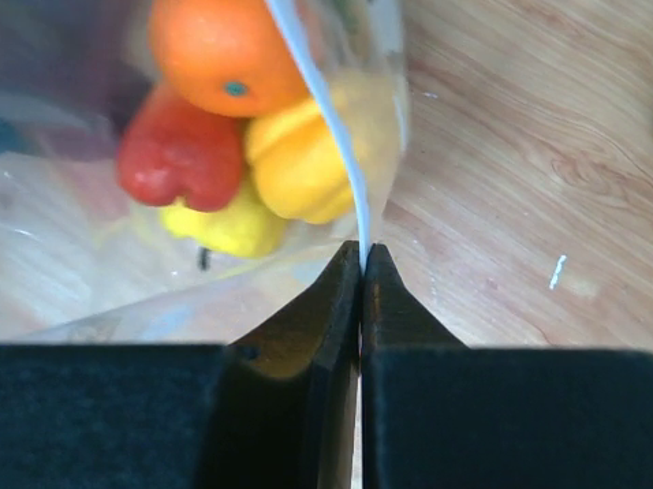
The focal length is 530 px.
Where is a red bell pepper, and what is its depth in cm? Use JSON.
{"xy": [181, 150], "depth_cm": 27.4}
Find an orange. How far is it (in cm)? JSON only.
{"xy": [217, 47], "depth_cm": 22.8}
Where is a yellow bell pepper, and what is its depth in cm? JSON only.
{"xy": [245, 228], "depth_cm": 32.1}
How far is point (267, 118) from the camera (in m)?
0.276
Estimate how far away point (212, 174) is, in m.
0.281
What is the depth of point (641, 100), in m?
0.373
